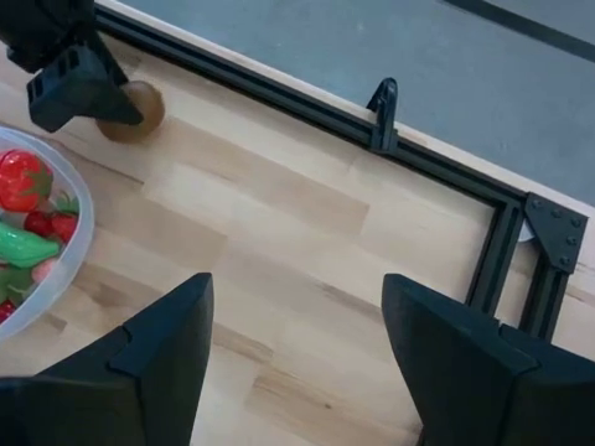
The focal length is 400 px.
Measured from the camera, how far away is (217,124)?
0.402 m

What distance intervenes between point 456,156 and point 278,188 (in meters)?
0.183

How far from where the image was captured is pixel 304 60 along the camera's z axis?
4.417ft

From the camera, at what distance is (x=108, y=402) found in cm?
4.6

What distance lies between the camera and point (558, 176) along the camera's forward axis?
1.343m

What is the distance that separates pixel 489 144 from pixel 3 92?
1.333m

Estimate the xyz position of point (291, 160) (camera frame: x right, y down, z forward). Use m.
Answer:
(-0.006, -0.062, 0.401)

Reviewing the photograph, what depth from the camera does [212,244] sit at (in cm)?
37.5

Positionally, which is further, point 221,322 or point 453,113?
point 453,113

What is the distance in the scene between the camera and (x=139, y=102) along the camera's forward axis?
1.172 ft

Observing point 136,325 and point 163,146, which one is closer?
point 136,325

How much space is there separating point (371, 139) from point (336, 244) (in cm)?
10.8

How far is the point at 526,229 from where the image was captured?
0.389m

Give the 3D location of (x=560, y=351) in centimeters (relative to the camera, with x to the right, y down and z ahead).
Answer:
(4.3, 2.1, 6.8)

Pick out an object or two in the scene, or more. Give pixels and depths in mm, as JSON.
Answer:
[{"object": "strawberry", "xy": [16, 180], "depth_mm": 317}]

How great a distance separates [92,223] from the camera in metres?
0.354

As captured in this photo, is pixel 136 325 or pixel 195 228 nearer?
pixel 136 325

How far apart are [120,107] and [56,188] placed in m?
0.107
